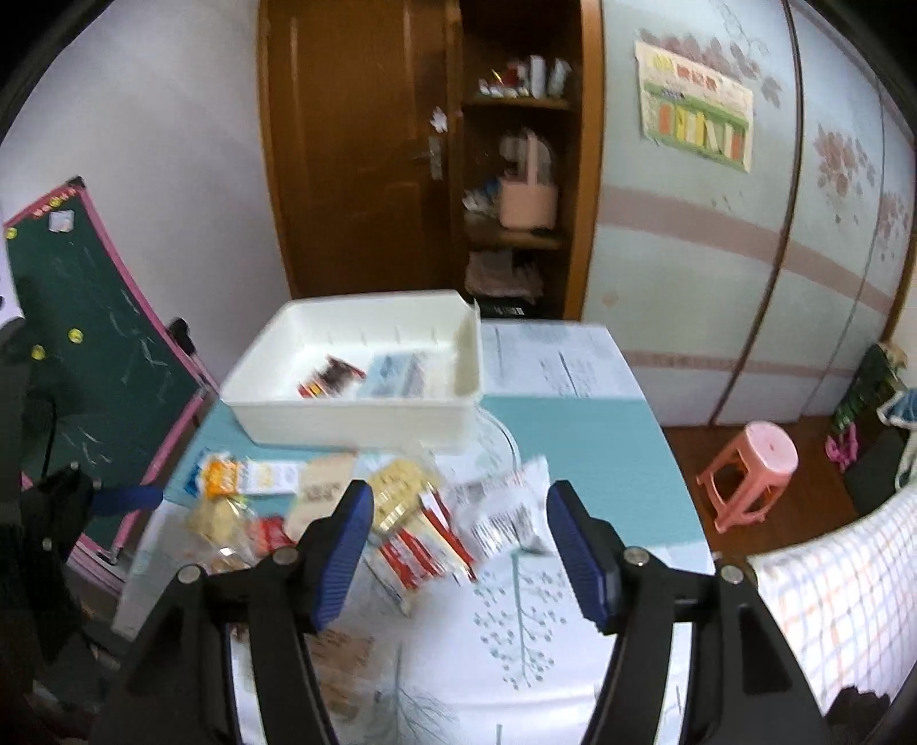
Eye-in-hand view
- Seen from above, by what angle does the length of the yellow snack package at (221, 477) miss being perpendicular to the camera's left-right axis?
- 78°
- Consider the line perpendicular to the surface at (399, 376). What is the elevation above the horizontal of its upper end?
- 75°
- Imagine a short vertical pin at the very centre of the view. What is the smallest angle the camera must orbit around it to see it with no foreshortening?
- 37°
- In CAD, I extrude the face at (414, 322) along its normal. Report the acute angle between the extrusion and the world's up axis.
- 87°
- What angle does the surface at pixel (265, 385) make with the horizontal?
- 86°
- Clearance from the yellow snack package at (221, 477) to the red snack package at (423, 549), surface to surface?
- 11.5 cm
